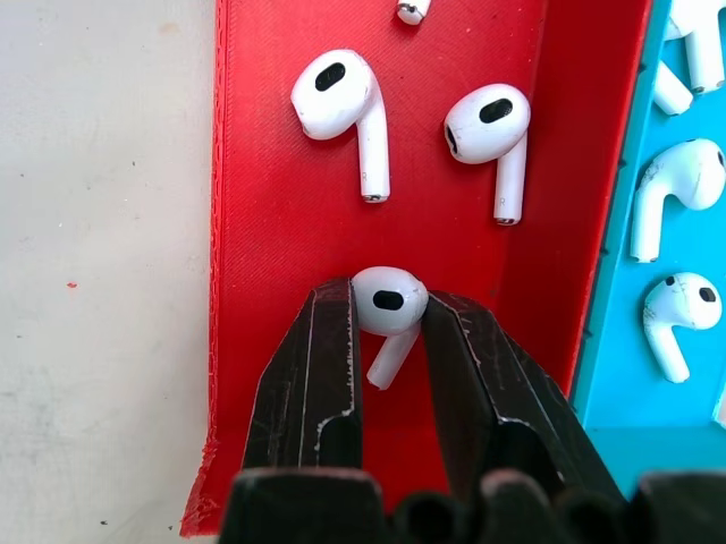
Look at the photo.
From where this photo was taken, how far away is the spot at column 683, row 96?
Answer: About 10.7 cm.
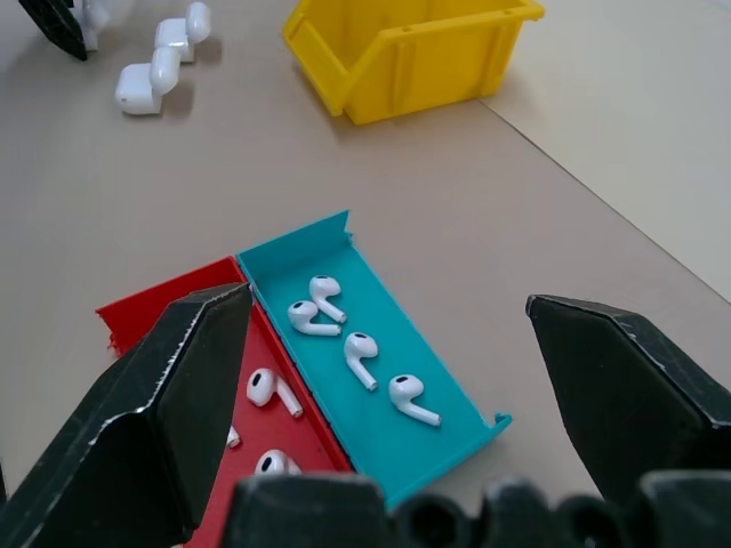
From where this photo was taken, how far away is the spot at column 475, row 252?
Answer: About 29.4 cm.
